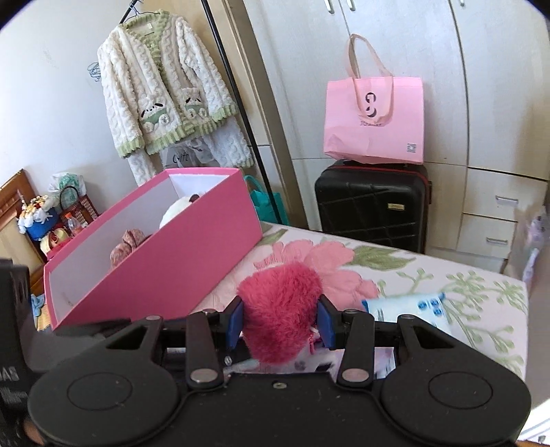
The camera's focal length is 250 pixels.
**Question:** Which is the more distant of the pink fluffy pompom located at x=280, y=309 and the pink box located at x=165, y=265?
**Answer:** Probably the pink box.

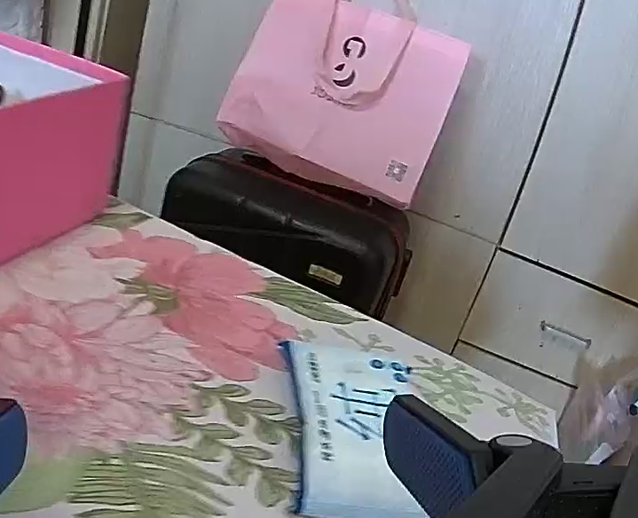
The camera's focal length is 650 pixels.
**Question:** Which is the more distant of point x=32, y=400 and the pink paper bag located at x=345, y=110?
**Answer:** Probably the pink paper bag located at x=345, y=110.

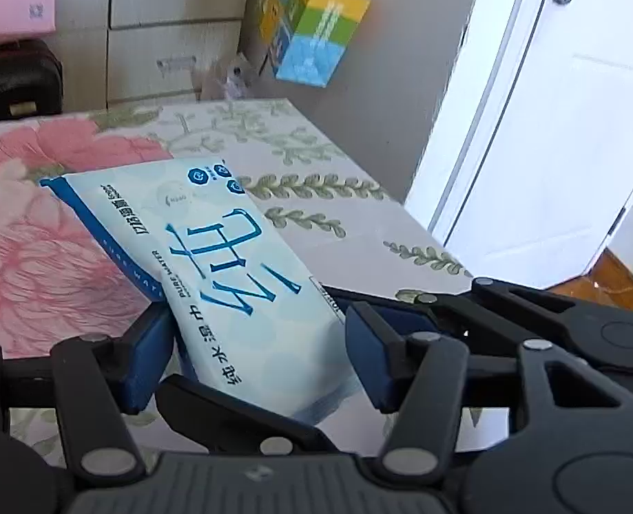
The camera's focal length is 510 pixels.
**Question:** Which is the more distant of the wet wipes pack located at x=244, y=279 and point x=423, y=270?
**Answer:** Probably point x=423, y=270.

